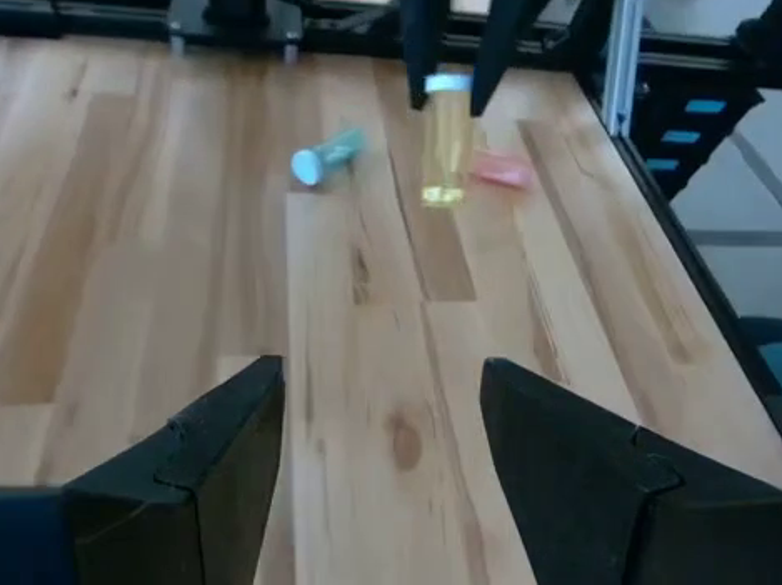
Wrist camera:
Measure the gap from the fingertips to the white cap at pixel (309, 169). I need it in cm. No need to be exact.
32
